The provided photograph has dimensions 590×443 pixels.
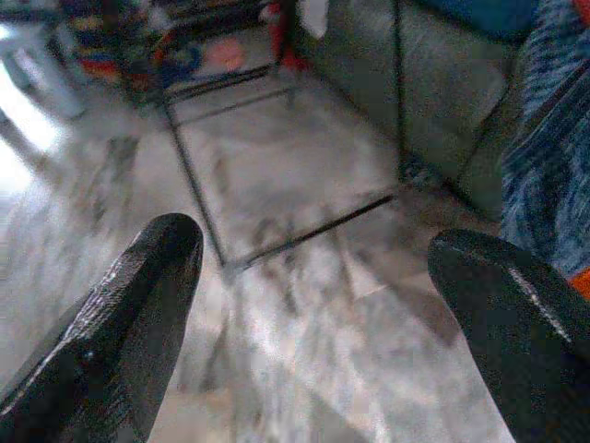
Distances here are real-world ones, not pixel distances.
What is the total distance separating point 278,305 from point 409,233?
406 mm

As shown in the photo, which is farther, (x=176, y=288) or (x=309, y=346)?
(x=309, y=346)

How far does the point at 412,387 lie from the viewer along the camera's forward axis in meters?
0.79

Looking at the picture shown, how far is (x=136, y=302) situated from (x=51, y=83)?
139.3 centimetres

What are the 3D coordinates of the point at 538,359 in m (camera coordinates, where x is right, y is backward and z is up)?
(0.042, -0.065, -0.024)

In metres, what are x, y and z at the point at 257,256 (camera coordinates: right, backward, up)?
(-0.101, -0.939, -0.084)

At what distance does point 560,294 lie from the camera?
0.07 meters

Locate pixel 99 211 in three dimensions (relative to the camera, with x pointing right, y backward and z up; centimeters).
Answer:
(-53.8, -101.3, 2.9)

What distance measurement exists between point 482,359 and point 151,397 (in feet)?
0.23

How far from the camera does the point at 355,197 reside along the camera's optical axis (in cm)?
108.4

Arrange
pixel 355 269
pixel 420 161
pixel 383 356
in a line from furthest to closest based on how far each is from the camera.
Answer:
pixel 420 161 > pixel 355 269 > pixel 383 356

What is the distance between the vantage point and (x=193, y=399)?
748 millimetres

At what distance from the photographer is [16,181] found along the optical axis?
1.06m

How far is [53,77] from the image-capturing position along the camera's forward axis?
114.8 cm

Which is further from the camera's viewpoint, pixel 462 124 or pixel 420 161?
pixel 420 161

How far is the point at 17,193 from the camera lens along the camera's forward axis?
3.388 feet

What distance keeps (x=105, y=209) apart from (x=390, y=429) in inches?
34.55

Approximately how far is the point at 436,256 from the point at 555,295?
36 millimetres

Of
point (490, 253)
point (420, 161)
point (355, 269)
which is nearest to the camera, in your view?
point (490, 253)

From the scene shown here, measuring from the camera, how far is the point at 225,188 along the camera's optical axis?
108.5cm

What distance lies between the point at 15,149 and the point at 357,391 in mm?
1195

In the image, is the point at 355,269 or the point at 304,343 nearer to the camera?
the point at 304,343

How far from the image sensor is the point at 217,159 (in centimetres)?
115.8
